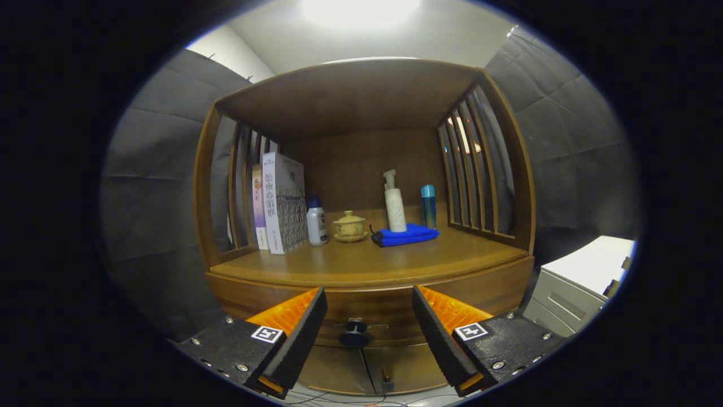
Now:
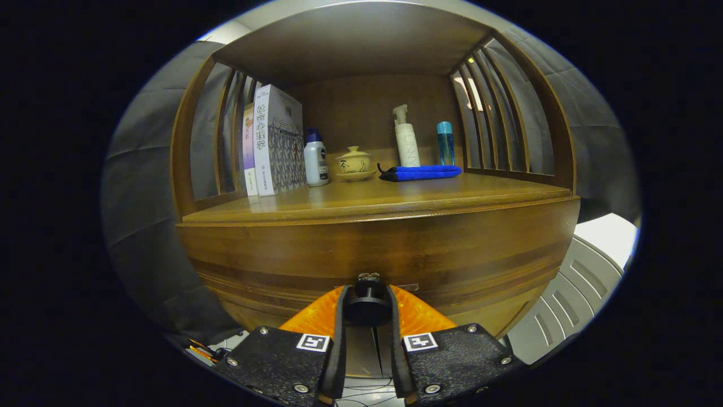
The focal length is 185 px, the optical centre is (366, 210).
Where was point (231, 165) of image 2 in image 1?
[244, 221]
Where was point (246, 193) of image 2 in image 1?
[258, 247]
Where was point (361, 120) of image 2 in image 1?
[356, 181]
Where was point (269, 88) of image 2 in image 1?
[274, 155]
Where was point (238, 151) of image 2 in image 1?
[249, 209]
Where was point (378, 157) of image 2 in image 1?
[371, 217]
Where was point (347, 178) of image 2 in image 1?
[343, 241]
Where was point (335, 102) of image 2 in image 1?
[333, 162]
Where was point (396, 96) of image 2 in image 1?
[387, 153]
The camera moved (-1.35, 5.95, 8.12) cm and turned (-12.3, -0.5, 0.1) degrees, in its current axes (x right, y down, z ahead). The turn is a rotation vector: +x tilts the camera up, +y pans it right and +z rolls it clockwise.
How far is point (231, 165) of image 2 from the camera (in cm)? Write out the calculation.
Same point in image 1: (244, 221)
Lens distortion: too large to triangulate
Estimated depth ≈ 28.3 cm
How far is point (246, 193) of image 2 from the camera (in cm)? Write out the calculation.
Same point in image 1: (258, 247)
Lens distortion: too large to triangulate
Estimated depth ≈ 33.1 cm
